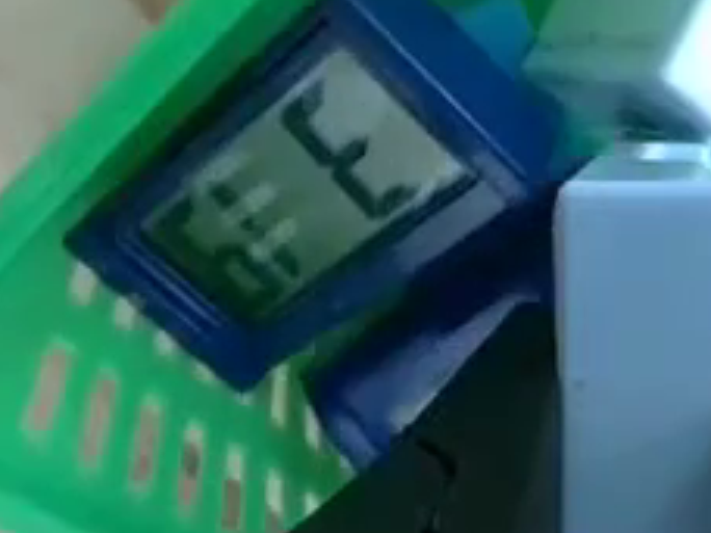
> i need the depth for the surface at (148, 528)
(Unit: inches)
5.6
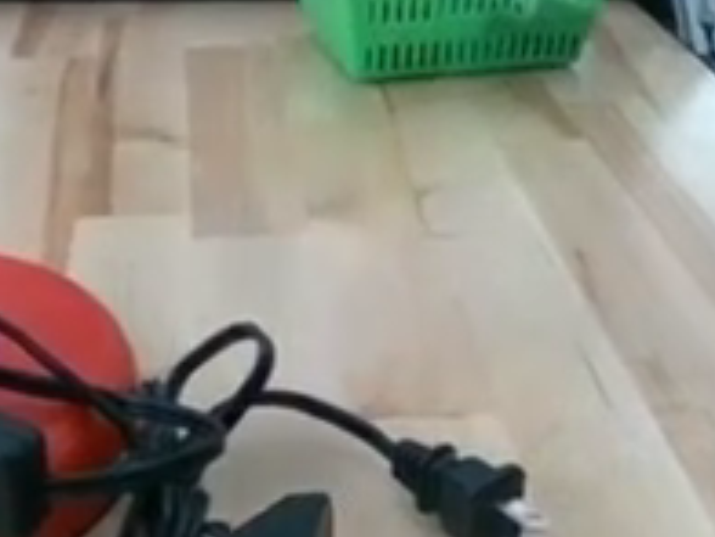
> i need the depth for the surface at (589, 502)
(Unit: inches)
12.3
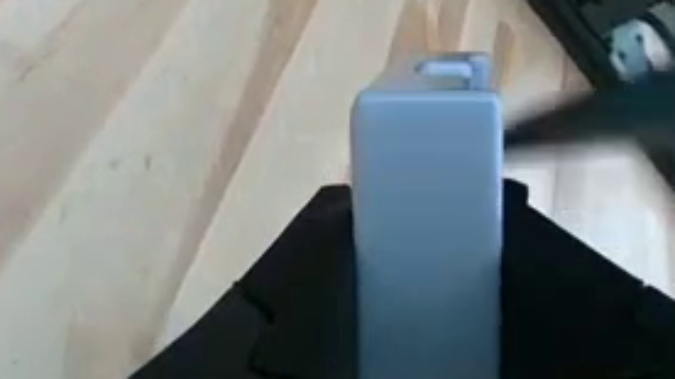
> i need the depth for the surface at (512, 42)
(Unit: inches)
18.6
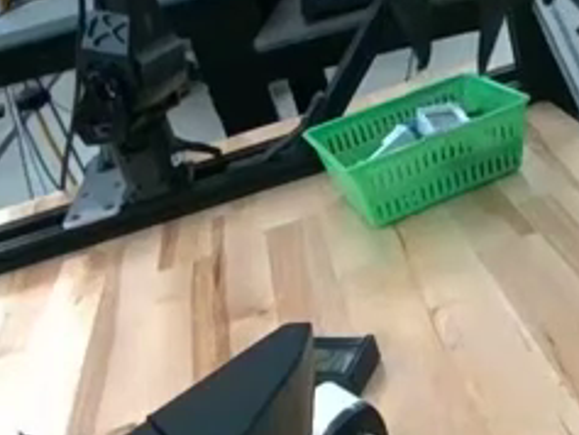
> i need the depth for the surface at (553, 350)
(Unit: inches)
15.4
